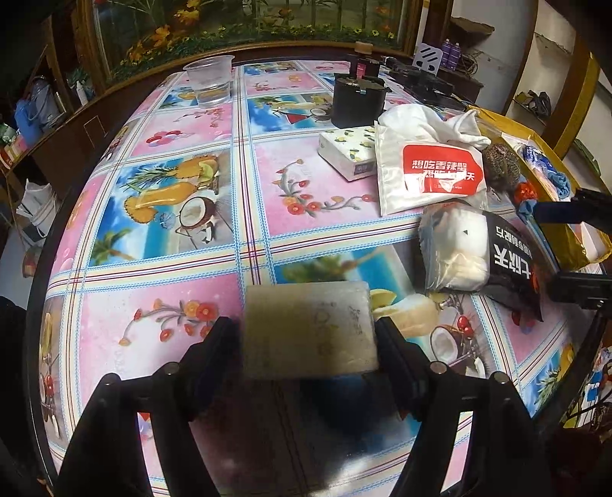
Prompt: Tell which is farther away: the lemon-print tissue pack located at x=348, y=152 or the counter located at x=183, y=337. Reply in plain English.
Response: My answer is the lemon-print tissue pack.

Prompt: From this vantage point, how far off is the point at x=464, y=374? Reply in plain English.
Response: Somewhere near 11.0cm.

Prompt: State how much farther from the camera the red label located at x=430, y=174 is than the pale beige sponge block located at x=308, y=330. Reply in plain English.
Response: Just about 5.7cm.

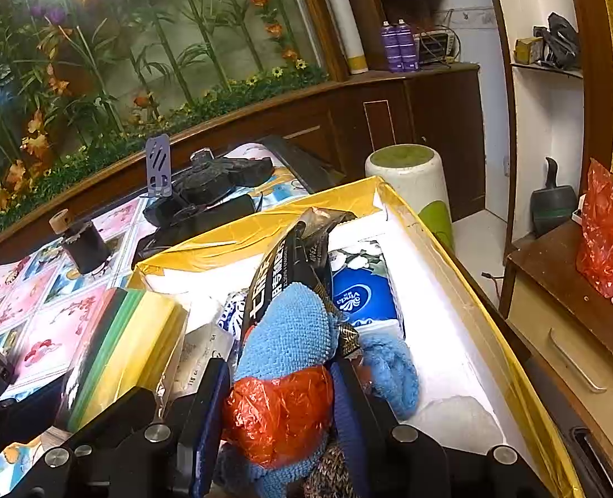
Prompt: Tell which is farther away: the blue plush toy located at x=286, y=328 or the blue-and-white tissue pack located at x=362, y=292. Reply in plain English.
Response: My answer is the blue-and-white tissue pack.

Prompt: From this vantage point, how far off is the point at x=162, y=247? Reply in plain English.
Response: Somewhere near 33.9cm.

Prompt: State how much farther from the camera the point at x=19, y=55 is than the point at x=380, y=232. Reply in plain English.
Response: Just about 57.2cm.

